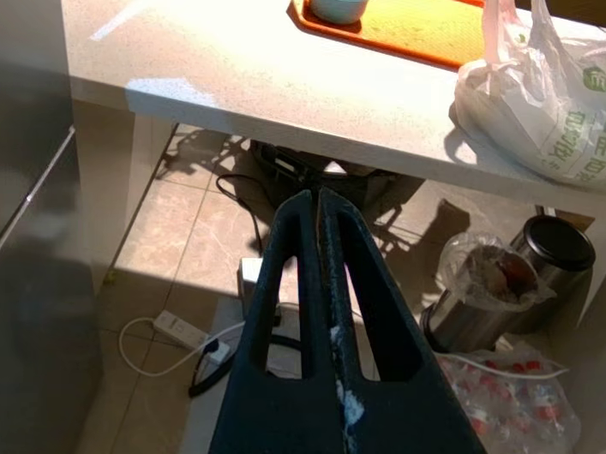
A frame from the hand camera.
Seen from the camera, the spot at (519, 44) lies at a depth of 82.1 cm.
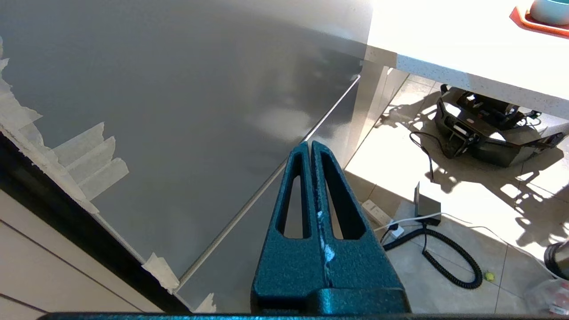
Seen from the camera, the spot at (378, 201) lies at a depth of 139.1 cm.
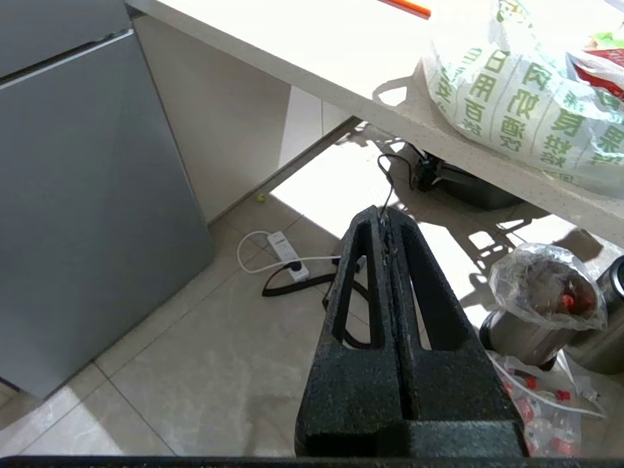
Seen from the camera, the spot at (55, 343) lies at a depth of 114.1 cm.
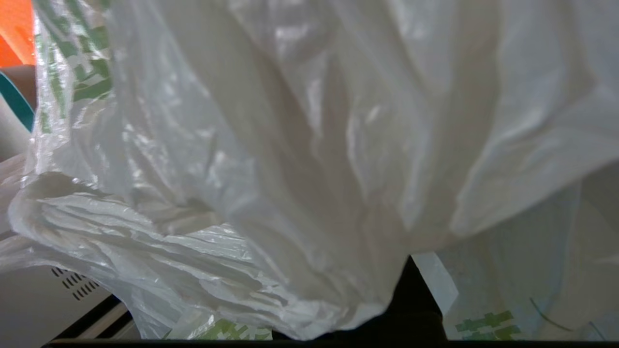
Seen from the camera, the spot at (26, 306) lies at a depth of 77.1 cm.
